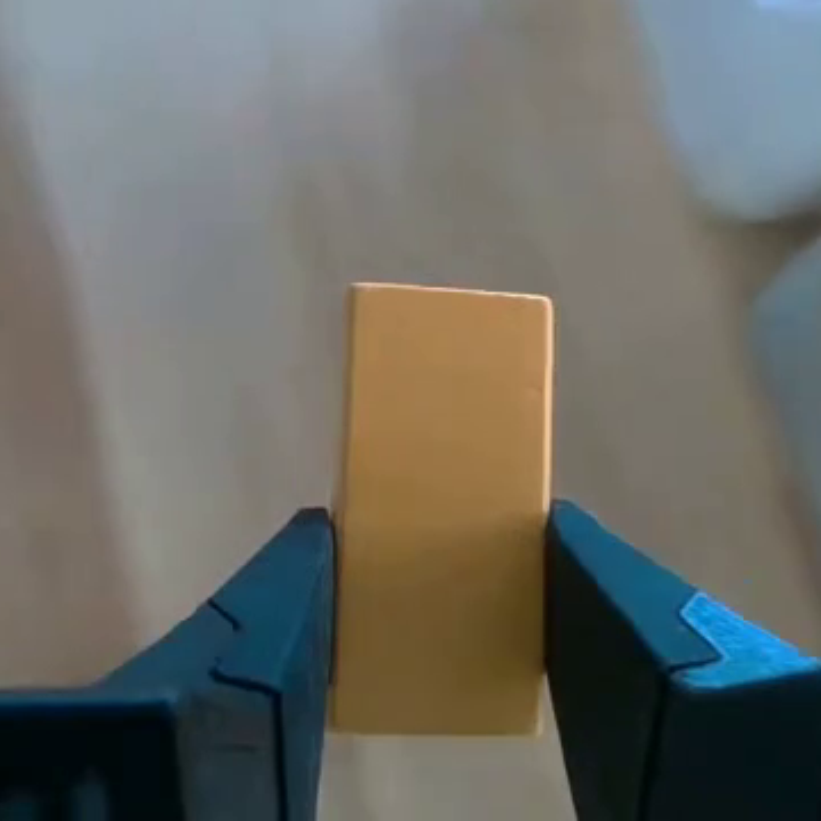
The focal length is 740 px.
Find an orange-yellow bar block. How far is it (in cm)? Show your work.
Location: (441, 511)
Endpoints: (433, 733), (450, 291)
Apparent size = √((450 - 433)² + (733 - 291)²) = 442 px
Real size ≈ 5.8 cm
Depth = focal length · real size / apparent size = 740 · 5.8 / 442 = 9.7 cm
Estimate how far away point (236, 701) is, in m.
0.057
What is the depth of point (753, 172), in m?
0.220
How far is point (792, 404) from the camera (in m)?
0.219
